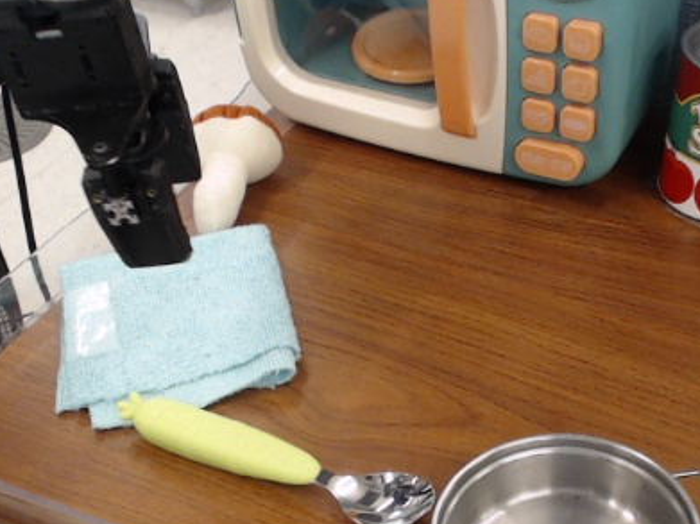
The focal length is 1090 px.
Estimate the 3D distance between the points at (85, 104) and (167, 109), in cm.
5.6
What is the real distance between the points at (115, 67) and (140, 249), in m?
0.072
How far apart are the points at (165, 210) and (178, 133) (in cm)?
7.0
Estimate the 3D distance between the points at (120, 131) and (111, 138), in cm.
0.5
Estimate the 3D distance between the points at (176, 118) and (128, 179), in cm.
7.2
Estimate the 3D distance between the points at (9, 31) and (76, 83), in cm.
2.7
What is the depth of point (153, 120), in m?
0.446
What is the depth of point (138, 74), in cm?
40.6
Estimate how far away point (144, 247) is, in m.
0.434
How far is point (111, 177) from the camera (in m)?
0.391
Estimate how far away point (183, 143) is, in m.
0.470
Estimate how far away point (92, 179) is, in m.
0.399
